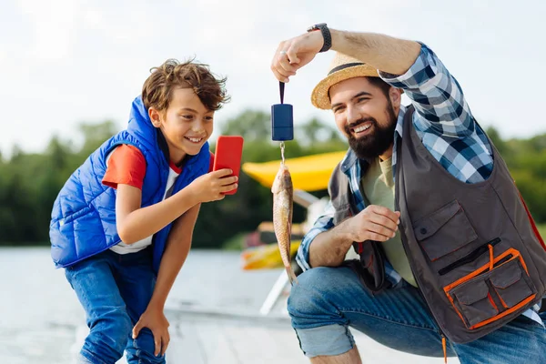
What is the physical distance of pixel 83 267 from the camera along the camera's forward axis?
2854mm

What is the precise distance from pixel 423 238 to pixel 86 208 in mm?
1533

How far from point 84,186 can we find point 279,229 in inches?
43.9

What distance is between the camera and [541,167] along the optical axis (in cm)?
2380

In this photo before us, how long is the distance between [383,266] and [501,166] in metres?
0.66

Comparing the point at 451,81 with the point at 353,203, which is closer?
the point at 451,81

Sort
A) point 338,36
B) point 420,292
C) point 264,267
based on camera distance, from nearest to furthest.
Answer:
point 338,36
point 420,292
point 264,267

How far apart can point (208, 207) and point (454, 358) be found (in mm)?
21981

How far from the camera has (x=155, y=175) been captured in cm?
278

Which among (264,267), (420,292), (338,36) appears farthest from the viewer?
(264,267)

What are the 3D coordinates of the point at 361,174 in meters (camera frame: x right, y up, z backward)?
(0.43, 0.04, -2.95)

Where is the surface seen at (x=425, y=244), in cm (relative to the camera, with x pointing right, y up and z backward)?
(63, -26, -252)

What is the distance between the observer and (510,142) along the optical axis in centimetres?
2652

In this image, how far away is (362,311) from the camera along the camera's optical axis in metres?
2.73

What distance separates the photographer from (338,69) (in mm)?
2912

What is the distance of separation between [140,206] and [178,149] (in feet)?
1.16

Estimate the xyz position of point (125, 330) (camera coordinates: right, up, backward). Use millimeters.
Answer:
(-650, -654, -2699)

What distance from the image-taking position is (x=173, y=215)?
258 centimetres

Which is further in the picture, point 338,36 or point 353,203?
point 353,203

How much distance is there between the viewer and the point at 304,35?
2.26m

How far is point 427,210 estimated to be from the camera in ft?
8.27

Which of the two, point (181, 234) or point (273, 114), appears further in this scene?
point (181, 234)

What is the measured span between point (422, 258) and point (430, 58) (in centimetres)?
80
